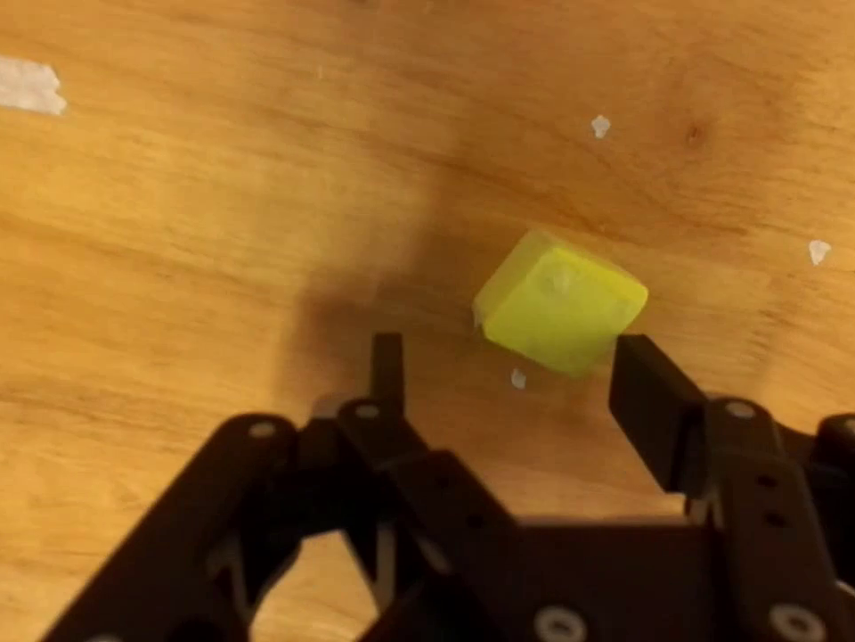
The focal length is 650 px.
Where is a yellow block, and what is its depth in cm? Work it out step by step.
Location: (564, 308)
Endpoints: (531, 359), (584, 250)
Size in pixels = √((584 - 531)² + (359 - 250)²) = 121 px
Real size ≈ 3.3 cm
Depth = focal length · real size / size in pixels = 650 · 3.3 / 121 = 17.7 cm
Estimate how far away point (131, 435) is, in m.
0.22
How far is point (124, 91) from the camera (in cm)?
18.7
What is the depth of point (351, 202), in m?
0.19
